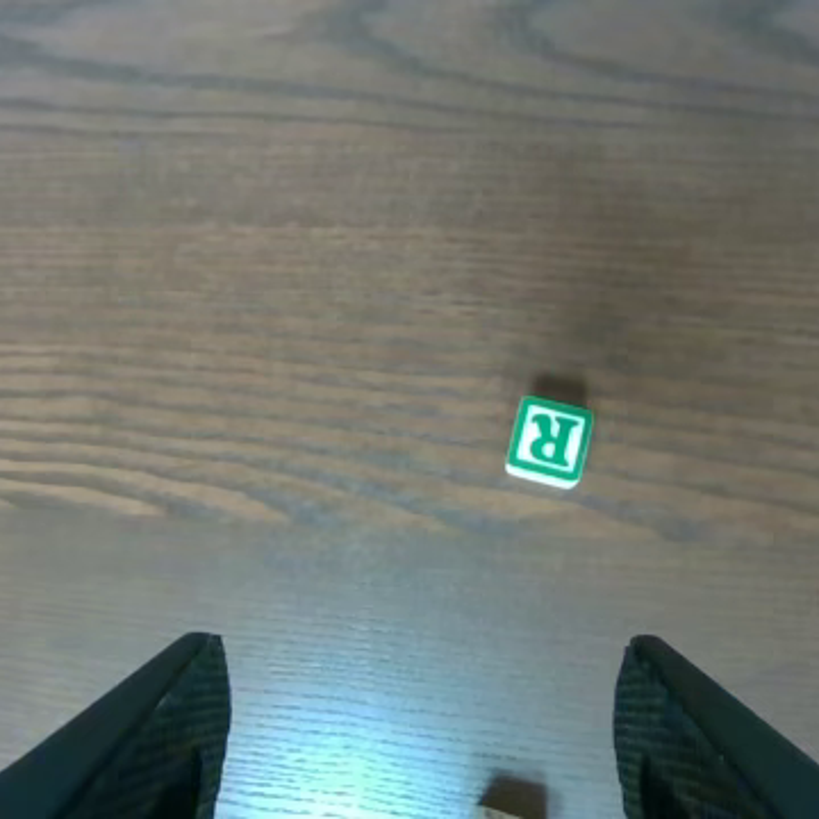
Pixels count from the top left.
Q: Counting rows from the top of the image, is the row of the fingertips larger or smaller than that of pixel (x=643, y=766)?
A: smaller
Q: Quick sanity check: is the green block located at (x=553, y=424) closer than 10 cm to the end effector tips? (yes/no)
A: no
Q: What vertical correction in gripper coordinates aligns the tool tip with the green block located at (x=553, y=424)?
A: down: 6.3 cm
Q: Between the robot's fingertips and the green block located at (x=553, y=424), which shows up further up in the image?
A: the green block located at (x=553, y=424)
